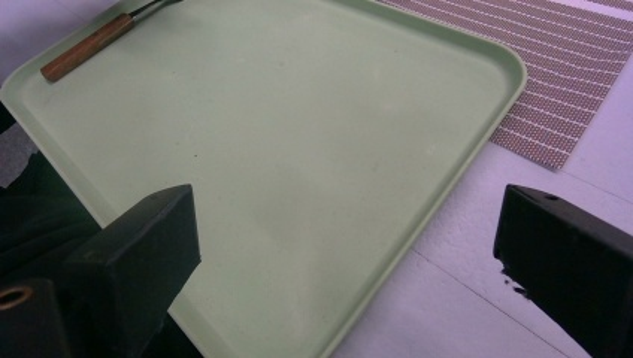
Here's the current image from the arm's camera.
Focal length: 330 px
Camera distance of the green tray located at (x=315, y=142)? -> 22.2 centimeters.
